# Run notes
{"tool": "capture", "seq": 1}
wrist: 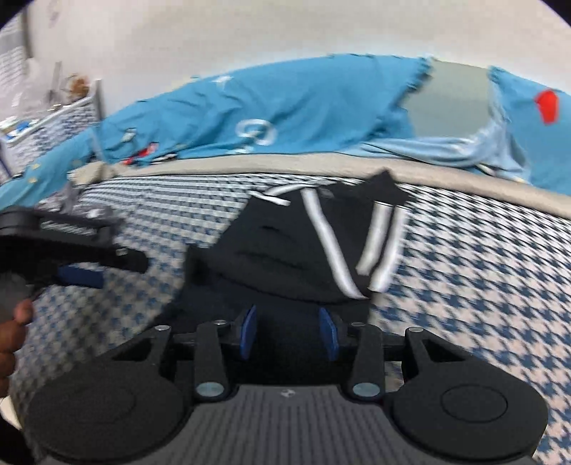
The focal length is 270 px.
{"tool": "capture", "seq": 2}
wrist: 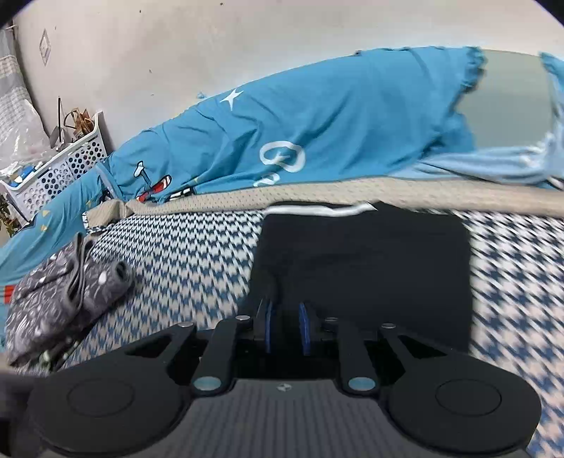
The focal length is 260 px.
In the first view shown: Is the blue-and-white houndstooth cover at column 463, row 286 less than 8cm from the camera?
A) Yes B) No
B)
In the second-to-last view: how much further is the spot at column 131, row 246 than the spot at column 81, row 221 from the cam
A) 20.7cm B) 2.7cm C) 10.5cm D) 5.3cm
A)
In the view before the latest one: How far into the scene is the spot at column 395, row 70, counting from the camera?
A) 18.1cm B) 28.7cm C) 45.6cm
B)
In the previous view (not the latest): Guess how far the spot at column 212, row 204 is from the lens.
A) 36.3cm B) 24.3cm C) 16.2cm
A)
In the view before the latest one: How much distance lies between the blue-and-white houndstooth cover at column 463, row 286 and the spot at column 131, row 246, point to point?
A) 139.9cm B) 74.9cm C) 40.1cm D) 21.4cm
C)
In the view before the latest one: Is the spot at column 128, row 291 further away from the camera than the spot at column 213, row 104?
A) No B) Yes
A)
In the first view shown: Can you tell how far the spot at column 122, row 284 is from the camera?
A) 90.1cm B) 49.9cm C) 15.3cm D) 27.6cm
D)
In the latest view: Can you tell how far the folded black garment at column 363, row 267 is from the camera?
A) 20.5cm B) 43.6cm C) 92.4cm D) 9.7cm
A)
